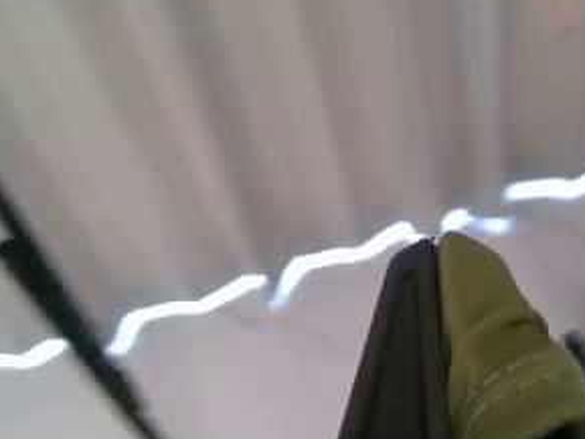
Question: What distance is point [57, 403] from the camera at?
Answer: 1.5 m

Question: Can you measure point [138, 172] to point [341, 61]?
Answer: 0.5 m

Question: I want to know how far point [341, 61] is from the camera.
Answer: 1.4 m

Question: Tell me how far into the scene point [138, 172] sits, measured from the camera.
Answer: 1.4 m

Question: depth from camera for point [440, 21]
Answer: 1.3 m

